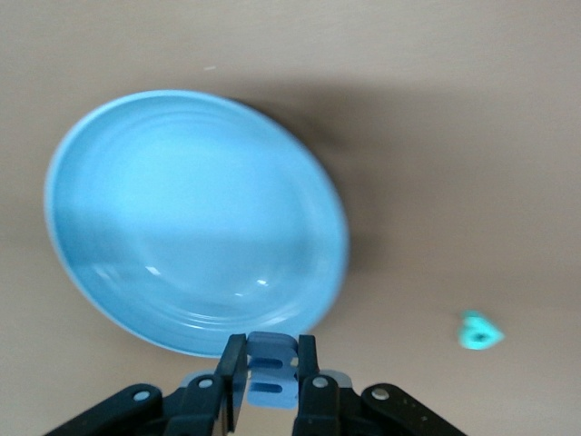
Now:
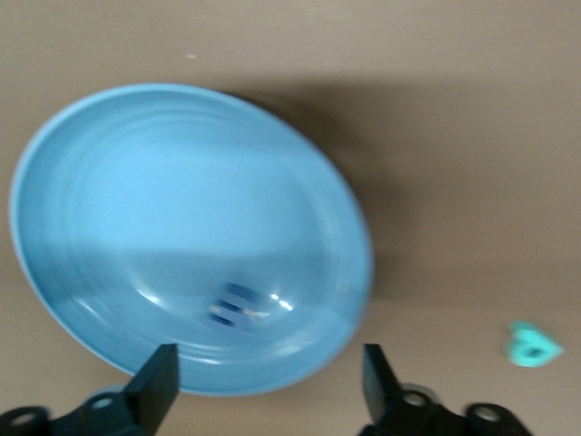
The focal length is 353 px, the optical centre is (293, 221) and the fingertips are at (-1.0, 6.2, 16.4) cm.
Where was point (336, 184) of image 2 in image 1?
[322, 182]
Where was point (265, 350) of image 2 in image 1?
[254, 321]
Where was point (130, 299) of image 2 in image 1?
[141, 271]
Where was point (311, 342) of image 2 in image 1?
[294, 316]
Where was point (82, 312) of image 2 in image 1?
[99, 280]
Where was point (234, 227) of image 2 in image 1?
[234, 214]
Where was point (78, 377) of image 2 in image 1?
[86, 337]
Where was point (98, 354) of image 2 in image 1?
[111, 317]
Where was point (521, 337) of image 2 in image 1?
[470, 323]
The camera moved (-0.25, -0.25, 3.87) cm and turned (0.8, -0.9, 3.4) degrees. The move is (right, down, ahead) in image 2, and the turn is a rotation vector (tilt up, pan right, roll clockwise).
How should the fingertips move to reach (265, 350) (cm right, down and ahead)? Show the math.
In image 1: (254, 321)
Lens distortion: small
Without the rotation = (254, 321) rotated by (-0.8, 0.9, -3.4) degrees = (266, 328)
Shift in y = 328 − 350 = -22 px
Pixels from centre = 328 − 221 = 107 px
Depth = (focal length × move down − pixels from centre × move ahead) ÷ shift = (353 × (-0.25) − 107 × 3.87) ÷ (-22) = (-88.25 − 414.09) ÷ (-22) = -502.34 ÷ (-22) = 22.8 cm
Right of the camera = (x − centre x) × depth ÷ focal length = (265 − 293) × 22.8 ÷ 353 = -1.8 cm
Down from the camera = (y − centre y) × depth ÷ focal length = (350 − 221) × 22.8 ÷ 353 = 8.3 cm
Offset = (right, down, depth) − fingertips = (-1.8, 8.3, 22.8) − (-1.0, 6.2, 16.4) = (-0.8, 2.1, 6.4) cm
If I closed now, would that point be between the fingertips? no
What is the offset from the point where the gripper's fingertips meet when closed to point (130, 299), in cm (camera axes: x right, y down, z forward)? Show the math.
In image 1: (141, 271)
Lens distortion: small
Without the rotation = (141, 271) rotated by (-0.8, 0.9, -3.4) degrees = (151, 284)
Shift in x = 151 − 130 = 21 px
Pixels from centre = 151 − 293 = -142 px
Depth = (focal length × move right − pixels from centre × move ahead) ÷ shift = (353 × (-0.25) − (-142) × 3.87) ÷ 21 = (-88.25 − (-549.54)) ÷ 21 = 461.29 ÷ 21 = 22.0 cm
Right of the camera = (x − centre x) × depth ÷ focal length = (130 − 293) × 22.0 ÷ 353 = -10.2 cm
Down from the camera = (y − centre y) × depth ÷ focal length = (299 − 221) × 22.0 ÷ 353 = 4.9 cm
Offset = (right, down, depth) − fingertips = (-10.2, 4.9, 22.0) − (-1.0, 6.2, 16.4) = (-9.2, -1.3, 5.6) cm
If I closed now, would that point be between the fingertips? no
